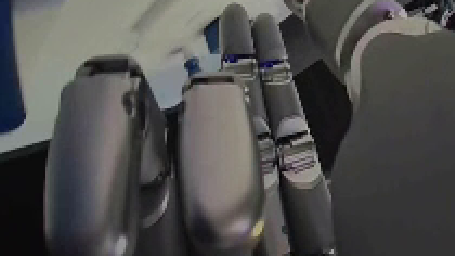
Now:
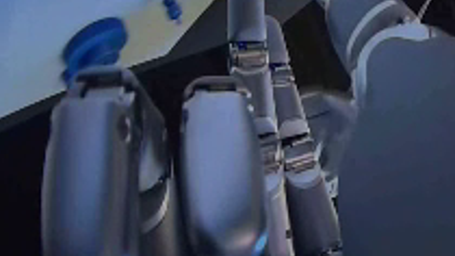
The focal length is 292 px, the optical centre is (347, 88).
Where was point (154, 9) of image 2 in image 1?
[176, 69]
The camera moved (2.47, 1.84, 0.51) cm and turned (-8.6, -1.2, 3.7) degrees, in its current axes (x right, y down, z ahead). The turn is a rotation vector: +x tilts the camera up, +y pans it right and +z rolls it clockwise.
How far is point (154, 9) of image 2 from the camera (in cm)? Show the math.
Same point in image 1: (176, 69)
Lens distortion: too large to triangulate
Depth ~ 23.7 cm
